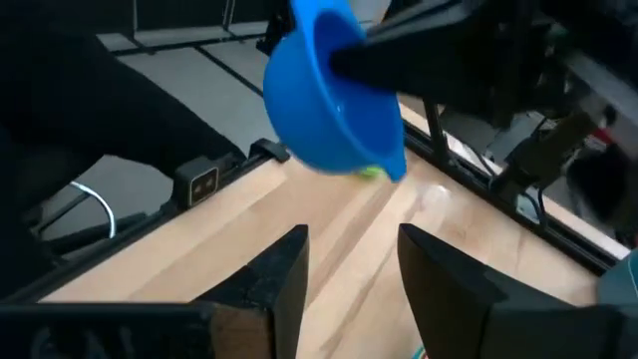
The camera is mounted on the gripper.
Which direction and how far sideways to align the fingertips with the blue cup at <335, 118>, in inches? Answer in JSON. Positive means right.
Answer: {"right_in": -0.2}
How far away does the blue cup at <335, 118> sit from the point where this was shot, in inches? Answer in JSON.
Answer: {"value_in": 4.2}
